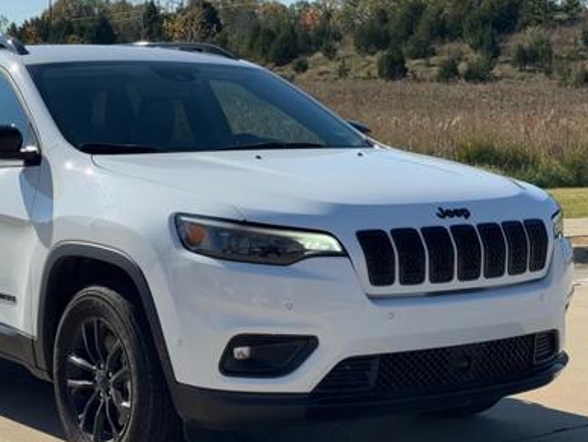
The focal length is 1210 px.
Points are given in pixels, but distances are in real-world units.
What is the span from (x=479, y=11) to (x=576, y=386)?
71.8 metres

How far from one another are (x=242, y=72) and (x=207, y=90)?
45 cm

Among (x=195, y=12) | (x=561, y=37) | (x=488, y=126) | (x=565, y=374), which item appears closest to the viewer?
(x=565, y=374)

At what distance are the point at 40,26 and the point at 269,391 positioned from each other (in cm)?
7590

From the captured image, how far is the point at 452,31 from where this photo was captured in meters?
76.9

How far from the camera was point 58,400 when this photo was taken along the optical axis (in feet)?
17.2

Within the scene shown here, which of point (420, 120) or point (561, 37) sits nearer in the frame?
point (420, 120)

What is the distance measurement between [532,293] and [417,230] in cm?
67

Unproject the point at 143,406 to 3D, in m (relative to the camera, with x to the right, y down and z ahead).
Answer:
(-0.59, 0.73, 4.72)

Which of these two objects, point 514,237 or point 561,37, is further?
point 561,37

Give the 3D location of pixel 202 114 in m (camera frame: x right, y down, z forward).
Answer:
(-0.45, -0.52, 5.97)

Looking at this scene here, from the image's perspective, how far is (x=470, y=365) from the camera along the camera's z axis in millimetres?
4803

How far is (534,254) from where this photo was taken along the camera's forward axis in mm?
5058

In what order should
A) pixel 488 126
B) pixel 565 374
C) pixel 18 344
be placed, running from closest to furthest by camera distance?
pixel 18 344 < pixel 565 374 < pixel 488 126

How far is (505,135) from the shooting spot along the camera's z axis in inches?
905

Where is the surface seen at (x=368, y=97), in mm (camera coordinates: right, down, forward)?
(2986, -4953, 49309)

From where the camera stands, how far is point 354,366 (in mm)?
4521

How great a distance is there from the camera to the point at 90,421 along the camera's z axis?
5.10m

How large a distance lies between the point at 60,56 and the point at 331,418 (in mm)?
2500

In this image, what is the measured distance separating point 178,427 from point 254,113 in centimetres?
206

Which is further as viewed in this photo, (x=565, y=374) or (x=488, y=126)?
(x=488, y=126)

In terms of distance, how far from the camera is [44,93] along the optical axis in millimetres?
5621

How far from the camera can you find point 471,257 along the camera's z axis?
4.76m
